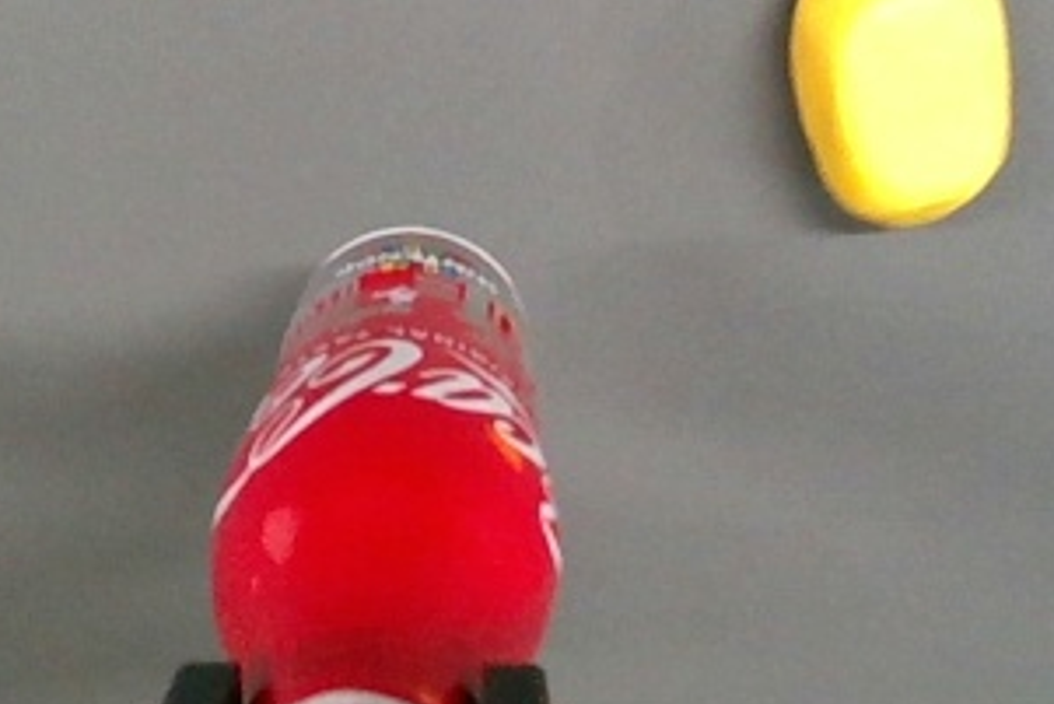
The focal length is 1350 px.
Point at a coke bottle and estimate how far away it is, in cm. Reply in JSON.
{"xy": [383, 520], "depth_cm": 16.8}
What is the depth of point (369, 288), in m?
0.256
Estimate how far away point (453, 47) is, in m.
0.379
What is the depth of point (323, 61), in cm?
38.0
